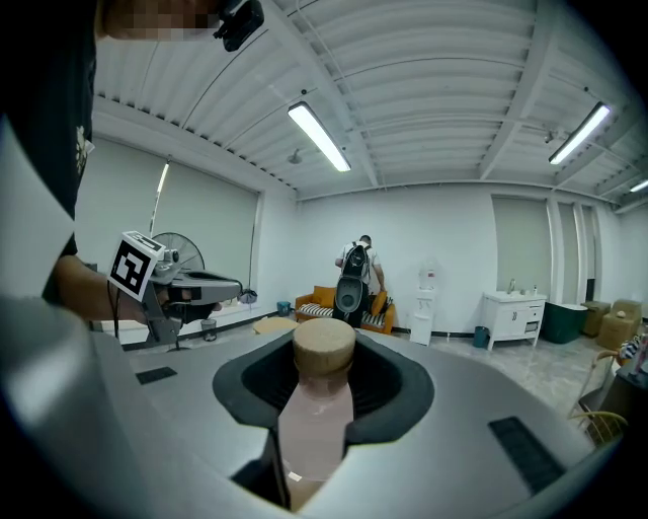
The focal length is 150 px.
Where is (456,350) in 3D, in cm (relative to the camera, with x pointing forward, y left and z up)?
(160.3, -189.8, -139.6)

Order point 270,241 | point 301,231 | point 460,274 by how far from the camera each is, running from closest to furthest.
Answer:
point 460,274, point 270,241, point 301,231

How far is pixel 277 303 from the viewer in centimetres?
325.9

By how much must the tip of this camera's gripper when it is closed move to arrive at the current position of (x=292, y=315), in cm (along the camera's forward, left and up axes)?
(308.9, 70.8, -130.5)

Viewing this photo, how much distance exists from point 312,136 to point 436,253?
253.3cm

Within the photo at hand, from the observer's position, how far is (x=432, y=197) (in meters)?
2.343

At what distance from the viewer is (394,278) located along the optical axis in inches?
102.40

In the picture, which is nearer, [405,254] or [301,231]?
[405,254]

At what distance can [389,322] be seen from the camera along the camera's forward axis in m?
2.027

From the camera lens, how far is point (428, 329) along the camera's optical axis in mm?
1907

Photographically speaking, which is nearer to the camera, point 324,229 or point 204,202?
point 204,202

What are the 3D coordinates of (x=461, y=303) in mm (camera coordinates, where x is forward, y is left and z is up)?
(1990, -2255, -826)

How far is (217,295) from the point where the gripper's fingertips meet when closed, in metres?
0.162

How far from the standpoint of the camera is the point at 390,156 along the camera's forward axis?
2069 mm

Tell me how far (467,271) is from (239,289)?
3053 mm

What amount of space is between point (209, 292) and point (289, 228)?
346.9 centimetres

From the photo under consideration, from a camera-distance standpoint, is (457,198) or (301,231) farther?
(301,231)

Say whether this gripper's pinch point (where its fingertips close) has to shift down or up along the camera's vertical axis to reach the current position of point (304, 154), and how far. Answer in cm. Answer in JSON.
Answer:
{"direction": "up", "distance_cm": 164.6}

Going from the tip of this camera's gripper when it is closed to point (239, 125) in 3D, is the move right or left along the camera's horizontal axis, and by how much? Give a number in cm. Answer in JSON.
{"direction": "left", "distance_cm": 109.8}

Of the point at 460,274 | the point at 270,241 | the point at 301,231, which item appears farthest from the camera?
the point at 301,231

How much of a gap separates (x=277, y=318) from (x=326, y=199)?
2.676 m

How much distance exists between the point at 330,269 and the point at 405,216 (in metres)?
1.790

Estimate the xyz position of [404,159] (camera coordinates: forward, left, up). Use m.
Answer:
(2.087, -1.278, 1.509)

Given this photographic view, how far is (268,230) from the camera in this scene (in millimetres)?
3012

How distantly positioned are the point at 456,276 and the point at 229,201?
4.139 meters

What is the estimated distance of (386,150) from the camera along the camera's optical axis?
1.949 metres

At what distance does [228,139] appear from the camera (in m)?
1.730
